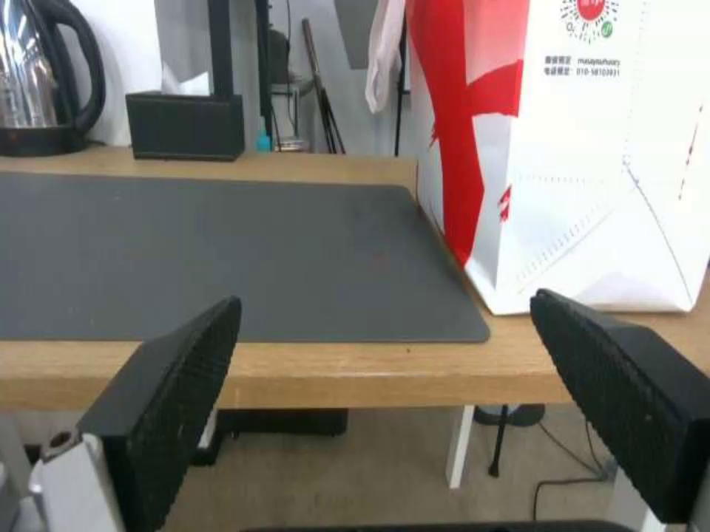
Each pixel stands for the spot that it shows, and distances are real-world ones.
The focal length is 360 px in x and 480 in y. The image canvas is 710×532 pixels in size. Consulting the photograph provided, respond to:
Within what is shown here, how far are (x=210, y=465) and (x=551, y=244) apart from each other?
1191 millimetres

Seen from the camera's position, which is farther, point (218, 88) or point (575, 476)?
point (575, 476)

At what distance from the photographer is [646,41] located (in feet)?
0.848

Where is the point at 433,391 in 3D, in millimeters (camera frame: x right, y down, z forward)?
(54, 65, 256)

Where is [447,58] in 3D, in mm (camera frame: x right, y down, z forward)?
(79, -140, 312)

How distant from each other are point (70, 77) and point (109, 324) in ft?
2.190

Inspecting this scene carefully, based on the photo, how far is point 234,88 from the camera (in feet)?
3.364

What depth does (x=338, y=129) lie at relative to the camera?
120.17 inches

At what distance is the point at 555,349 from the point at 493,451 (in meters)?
1.360

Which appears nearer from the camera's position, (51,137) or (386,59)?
(386,59)

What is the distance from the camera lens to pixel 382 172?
741mm

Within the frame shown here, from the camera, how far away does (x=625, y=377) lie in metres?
0.081

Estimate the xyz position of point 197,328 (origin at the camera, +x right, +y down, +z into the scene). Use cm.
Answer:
(-4.2, 1.1, 9.4)

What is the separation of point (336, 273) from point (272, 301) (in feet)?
0.244

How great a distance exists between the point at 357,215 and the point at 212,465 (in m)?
0.976

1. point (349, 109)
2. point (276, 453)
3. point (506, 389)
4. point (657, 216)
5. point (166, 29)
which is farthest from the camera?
point (349, 109)

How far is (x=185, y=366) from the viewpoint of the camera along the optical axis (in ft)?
0.272

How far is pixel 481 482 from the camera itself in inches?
47.29

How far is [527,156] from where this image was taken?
0.279 meters

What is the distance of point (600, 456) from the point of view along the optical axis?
1.336 metres

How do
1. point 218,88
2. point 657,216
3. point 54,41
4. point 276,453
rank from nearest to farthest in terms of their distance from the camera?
point 657,216
point 54,41
point 218,88
point 276,453

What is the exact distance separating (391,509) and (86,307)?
102.7 cm

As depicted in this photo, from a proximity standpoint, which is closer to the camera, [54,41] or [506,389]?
[506,389]
